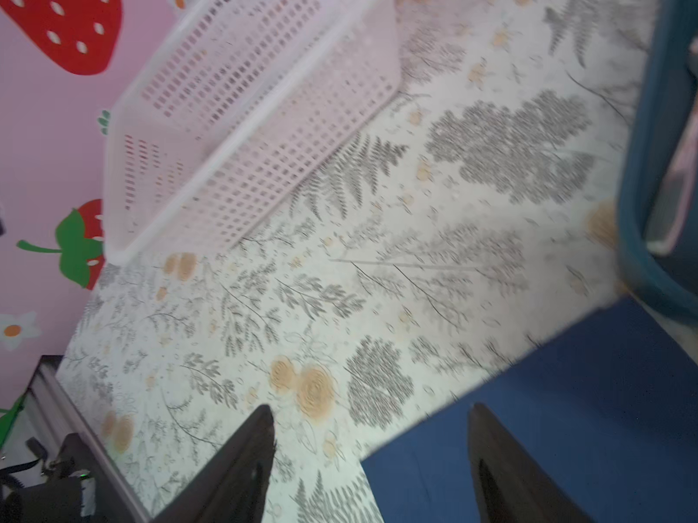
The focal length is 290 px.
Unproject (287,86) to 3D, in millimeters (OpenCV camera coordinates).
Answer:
(-43, -118, 213)

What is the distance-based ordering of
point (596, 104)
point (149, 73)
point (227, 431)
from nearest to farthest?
1. point (596, 104)
2. point (227, 431)
3. point (149, 73)

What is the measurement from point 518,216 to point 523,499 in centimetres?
18.6

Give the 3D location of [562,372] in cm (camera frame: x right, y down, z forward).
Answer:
(12.9, 6.3, 16.8)

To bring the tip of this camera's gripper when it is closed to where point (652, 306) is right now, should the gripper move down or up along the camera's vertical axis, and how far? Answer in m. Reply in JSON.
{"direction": "up", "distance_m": 0.025}

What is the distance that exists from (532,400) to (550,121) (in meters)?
0.188

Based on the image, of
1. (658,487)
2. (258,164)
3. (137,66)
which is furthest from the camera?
(137,66)

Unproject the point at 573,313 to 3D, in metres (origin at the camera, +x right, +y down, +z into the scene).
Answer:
(0.141, 0.030, 0.174)

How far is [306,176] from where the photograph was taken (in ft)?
1.099

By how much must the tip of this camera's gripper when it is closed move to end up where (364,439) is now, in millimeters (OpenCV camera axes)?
(6, 76, 126)

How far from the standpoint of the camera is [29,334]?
0.543 meters

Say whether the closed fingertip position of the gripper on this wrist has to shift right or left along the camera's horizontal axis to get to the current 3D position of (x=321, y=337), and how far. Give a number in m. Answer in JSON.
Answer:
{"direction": "left", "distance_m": 0.030}

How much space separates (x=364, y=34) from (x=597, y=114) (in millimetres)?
178

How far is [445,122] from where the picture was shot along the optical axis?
258mm

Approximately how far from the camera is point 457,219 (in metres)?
0.228

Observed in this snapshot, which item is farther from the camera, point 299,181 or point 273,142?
point 299,181

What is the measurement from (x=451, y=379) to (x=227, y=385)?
9.00 inches

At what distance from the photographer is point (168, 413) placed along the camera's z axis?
350 millimetres

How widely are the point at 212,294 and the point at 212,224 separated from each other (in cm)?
9.6

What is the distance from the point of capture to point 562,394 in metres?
0.166

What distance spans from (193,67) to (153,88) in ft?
0.189

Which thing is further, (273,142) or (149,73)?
(149,73)

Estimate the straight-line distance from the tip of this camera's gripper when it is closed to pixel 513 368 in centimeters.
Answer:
13.4

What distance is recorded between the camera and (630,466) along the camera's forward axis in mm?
144

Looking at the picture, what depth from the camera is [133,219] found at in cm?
32.2

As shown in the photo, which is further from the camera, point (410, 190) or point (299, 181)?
point (299, 181)

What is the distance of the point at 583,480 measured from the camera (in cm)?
15.2
